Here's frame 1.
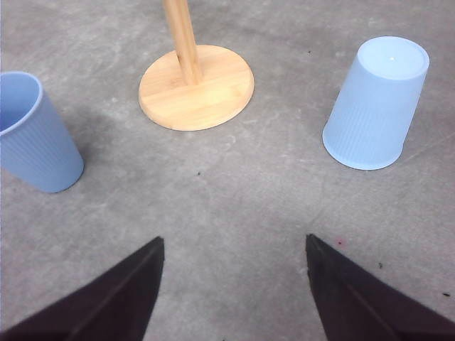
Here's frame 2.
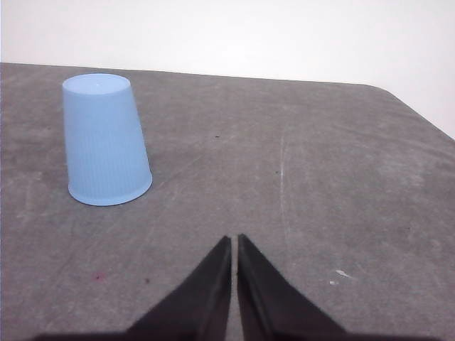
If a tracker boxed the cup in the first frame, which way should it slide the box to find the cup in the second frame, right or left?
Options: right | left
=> left
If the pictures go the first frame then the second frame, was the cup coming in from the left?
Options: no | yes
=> no
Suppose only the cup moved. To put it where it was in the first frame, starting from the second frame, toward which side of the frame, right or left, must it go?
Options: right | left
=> right
